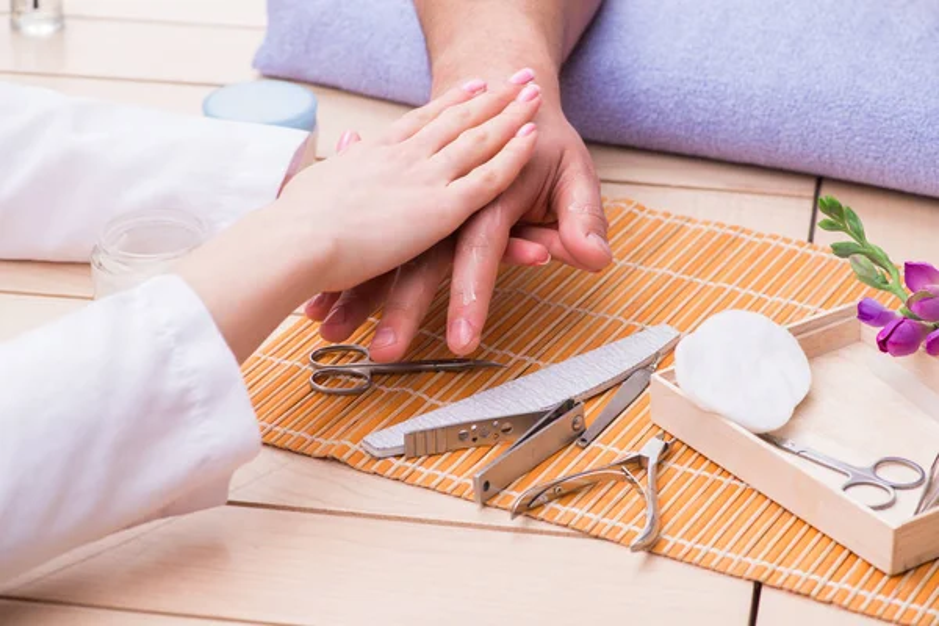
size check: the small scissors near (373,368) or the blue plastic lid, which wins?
the small scissors
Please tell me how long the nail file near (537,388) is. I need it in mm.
161 millimeters
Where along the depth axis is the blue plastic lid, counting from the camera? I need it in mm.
1221 millimeters
